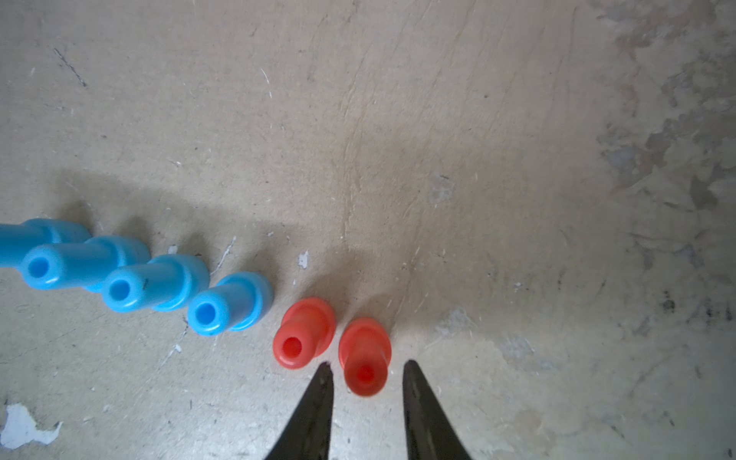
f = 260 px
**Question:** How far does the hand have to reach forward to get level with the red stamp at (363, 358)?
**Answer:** 0.7 cm

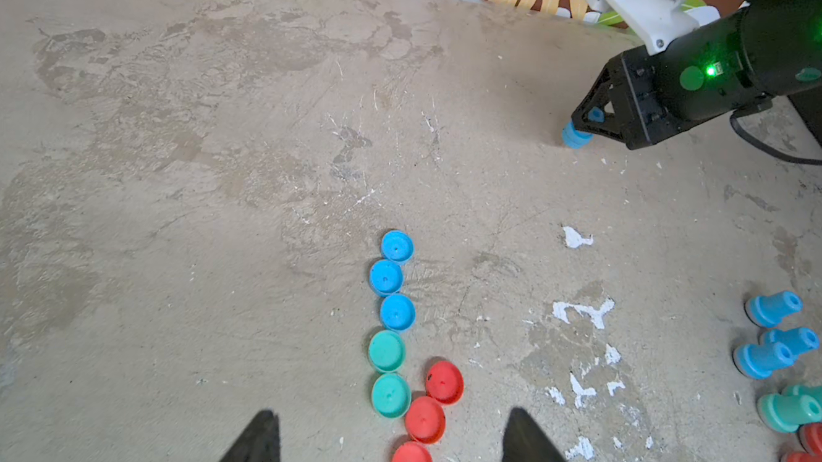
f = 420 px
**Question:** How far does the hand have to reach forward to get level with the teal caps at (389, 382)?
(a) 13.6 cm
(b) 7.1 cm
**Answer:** a

